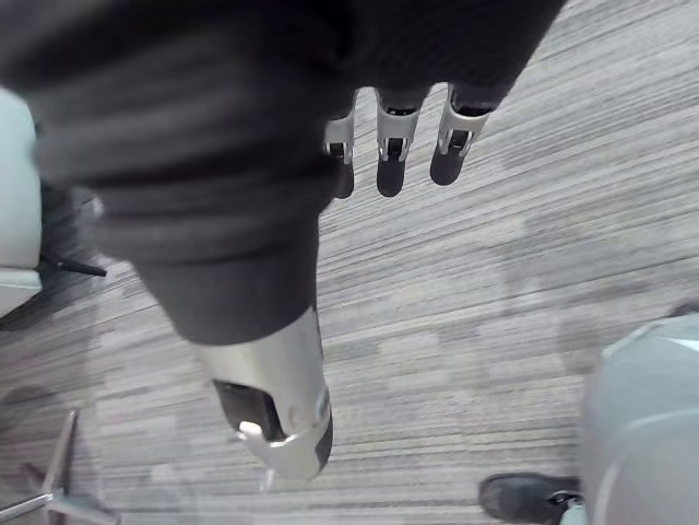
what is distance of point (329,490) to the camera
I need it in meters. 0.581 m
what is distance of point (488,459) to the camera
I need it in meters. 0.496 m
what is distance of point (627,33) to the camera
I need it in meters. 0.508 m
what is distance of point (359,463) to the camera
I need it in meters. 0.568 m
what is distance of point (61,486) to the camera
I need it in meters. 0.861 m
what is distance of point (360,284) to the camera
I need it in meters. 0.616 m
